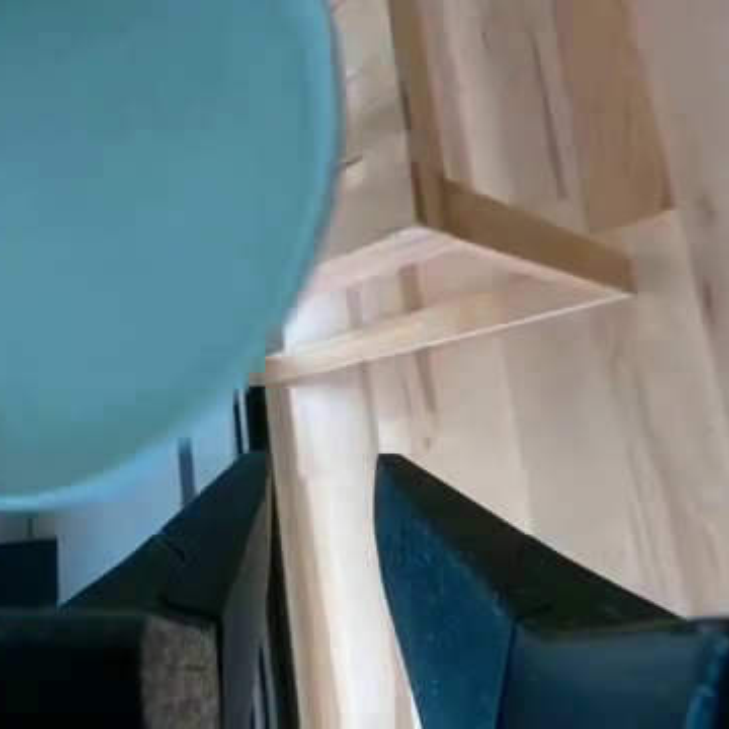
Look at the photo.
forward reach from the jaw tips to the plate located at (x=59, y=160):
97 mm
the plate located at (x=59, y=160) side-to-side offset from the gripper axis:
70 mm left
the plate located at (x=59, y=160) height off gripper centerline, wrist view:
48 mm up
